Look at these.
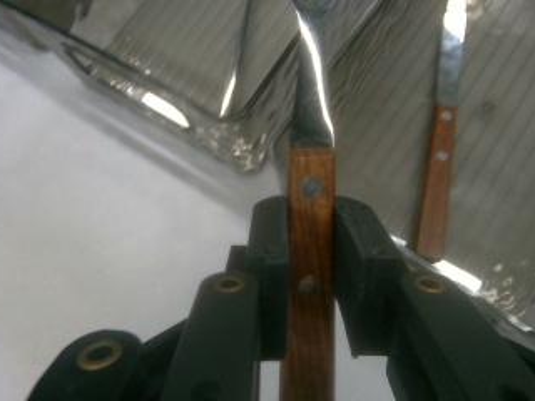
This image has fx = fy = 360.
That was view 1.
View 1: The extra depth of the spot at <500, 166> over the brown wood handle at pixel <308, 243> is 13.5 cm.
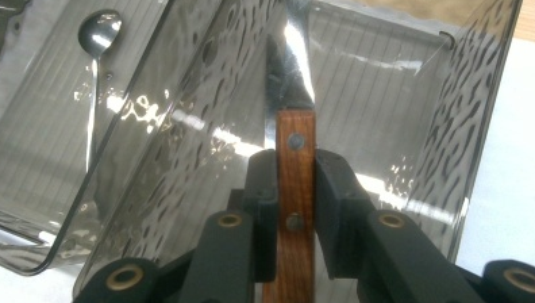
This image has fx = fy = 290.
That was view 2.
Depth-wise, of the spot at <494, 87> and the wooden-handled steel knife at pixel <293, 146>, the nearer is the wooden-handled steel knife at pixel <293, 146>.
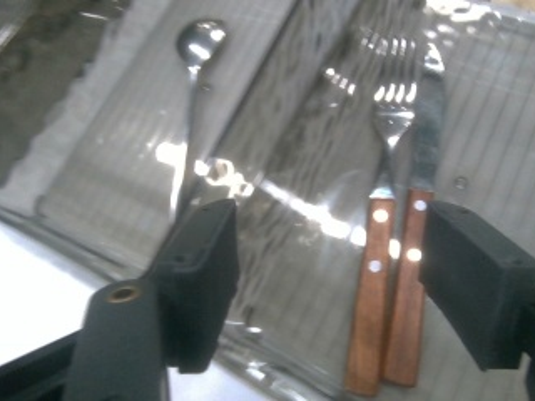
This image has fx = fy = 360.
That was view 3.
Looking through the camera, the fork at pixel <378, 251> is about 19.3 cm away.
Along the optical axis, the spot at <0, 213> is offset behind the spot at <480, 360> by 20.0 cm.
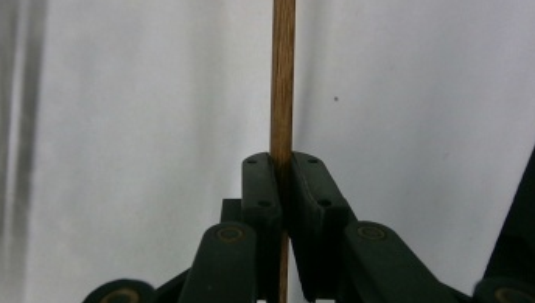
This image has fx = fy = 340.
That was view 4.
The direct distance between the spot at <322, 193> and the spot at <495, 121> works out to 11.0 cm.
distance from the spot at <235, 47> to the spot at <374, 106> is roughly 6.4 cm
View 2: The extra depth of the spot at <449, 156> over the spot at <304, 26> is 7.7 cm.
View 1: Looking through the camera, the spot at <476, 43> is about 24.3 cm away.
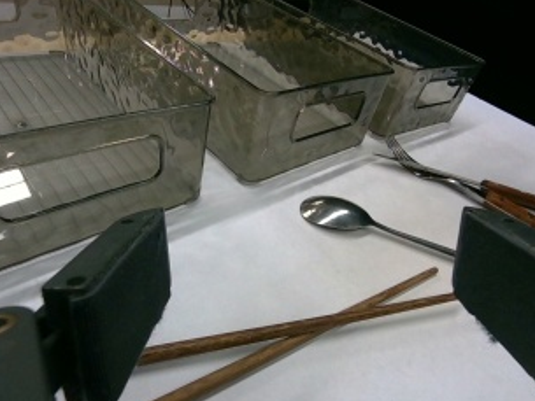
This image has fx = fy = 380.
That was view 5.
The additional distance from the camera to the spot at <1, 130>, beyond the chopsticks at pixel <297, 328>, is 8.4 cm.
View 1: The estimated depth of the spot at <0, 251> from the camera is 23.3 cm.
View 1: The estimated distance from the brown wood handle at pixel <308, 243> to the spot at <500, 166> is 19.3 cm.
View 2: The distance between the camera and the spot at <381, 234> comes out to 6.2 cm.
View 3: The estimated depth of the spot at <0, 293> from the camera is 24.9 cm.
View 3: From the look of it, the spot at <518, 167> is 19.3 cm from the camera.
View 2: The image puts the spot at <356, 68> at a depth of 23.4 cm.
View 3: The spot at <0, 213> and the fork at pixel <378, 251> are 26.0 cm apart.
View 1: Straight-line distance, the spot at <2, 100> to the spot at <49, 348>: 17.6 cm.
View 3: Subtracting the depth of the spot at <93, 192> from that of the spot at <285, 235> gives -4.4 cm.
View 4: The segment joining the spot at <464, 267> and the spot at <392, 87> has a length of 8.9 cm.
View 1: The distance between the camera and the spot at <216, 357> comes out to 4.9 cm.
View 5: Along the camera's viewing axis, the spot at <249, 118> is 25.5 cm out.
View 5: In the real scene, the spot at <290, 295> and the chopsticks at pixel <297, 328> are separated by 2.7 cm, point to point.
